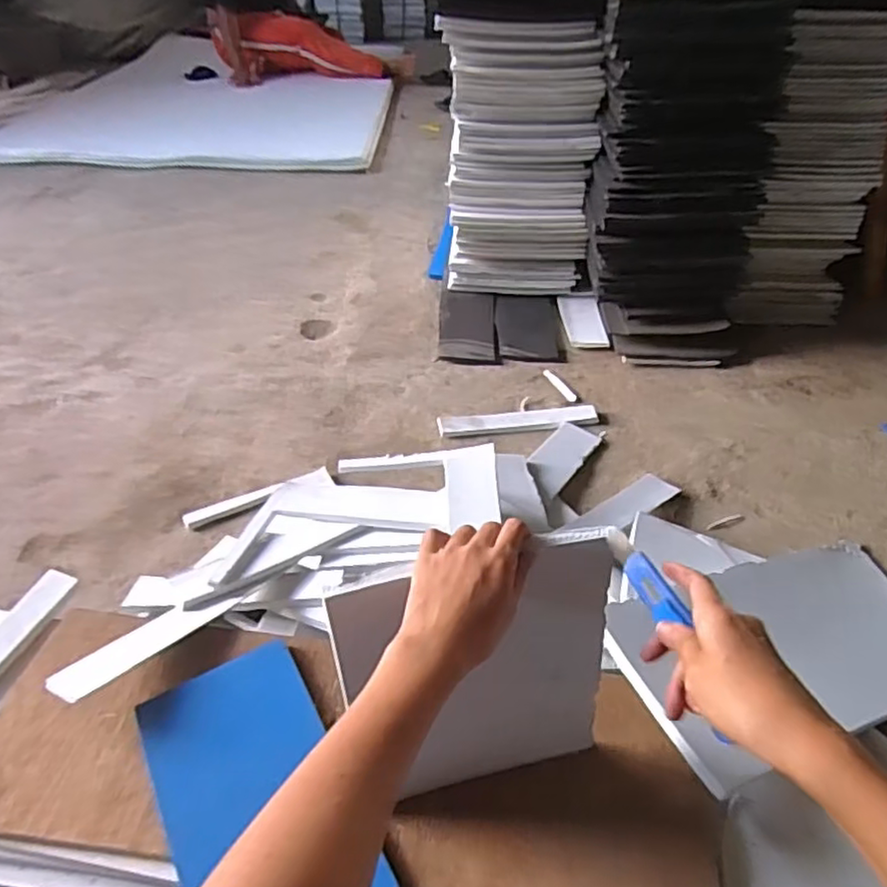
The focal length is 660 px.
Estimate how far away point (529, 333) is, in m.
1.460
